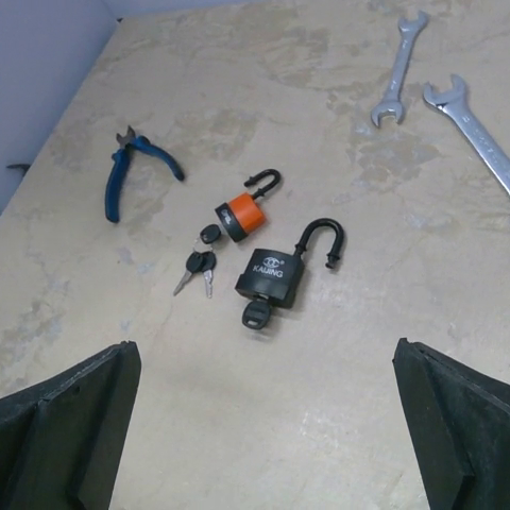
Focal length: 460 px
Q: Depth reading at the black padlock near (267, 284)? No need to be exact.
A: About 44 cm
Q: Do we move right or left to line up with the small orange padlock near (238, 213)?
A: Left
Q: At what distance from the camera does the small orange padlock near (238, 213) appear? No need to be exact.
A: About 50 cm
